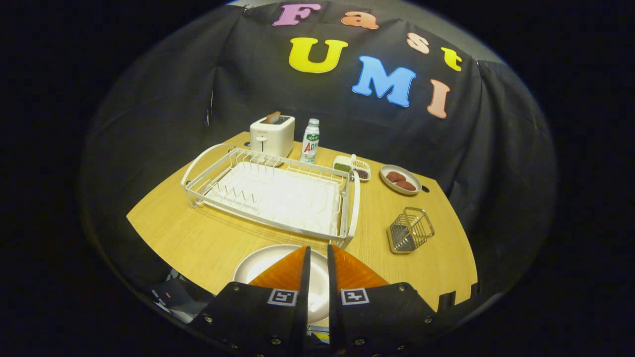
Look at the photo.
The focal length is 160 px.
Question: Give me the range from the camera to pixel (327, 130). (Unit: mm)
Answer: approx. 899 mm

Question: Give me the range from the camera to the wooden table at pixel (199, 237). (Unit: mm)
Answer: approx. 283 mm

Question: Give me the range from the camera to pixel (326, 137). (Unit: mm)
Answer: approx. 928 mm

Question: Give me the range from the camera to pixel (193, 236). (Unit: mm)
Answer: approx. 280 mm

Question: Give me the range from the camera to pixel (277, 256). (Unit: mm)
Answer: approx. 291 mm

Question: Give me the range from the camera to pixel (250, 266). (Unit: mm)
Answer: approx. 254 mm

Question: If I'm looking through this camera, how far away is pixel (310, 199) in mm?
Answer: approx. 466 mm

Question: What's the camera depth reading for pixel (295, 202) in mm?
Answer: approx. 446 mm

